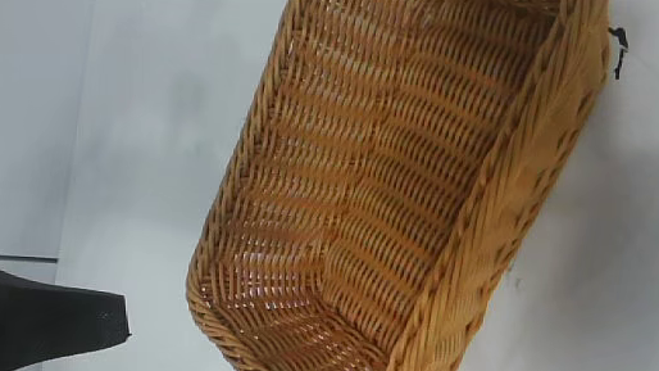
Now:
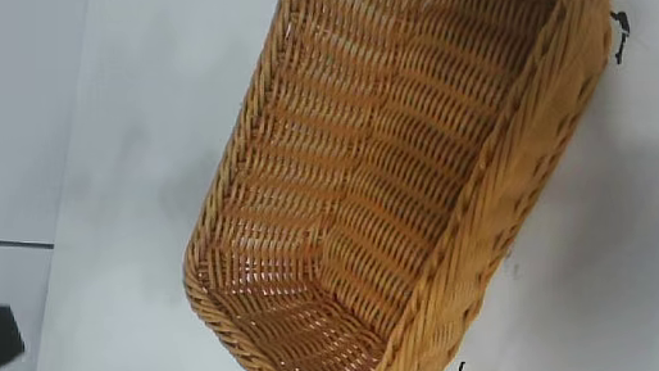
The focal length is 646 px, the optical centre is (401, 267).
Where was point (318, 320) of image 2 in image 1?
[321, 334]
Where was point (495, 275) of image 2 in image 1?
[497, 289]
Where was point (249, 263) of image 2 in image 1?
[252, 277]
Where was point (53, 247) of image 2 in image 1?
[56, 261]
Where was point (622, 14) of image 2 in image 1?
[620, 30]
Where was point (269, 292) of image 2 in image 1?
[272, 305]
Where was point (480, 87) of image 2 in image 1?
[480, 103]
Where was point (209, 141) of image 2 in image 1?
[212, 157]
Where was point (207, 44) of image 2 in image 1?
[210, 60]
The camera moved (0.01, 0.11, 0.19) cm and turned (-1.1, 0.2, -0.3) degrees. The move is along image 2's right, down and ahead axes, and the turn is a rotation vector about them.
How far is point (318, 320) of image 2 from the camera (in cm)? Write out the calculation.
In image 1: (321, 334)
Lens distortion: small
With the camera's turn undone = (321, 334) rotated by (1.1, -0.2, 0.3) degrees = (319, 321)
Shift in x = 319 - 318 = 1 px, too small to triangulate
Estimated depth ~ 42.0 cm
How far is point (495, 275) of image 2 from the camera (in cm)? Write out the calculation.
In image 1: (497, 289)
Lens distortion: small
With the camera's turn undone = (497, 289) rotated by (1.1, -0.2, 0.3) degrees = (495, 277)
Shift in y = 277 - 275 = 2 px, too small to triangulate
Estimated depth ~ 37.0 cm
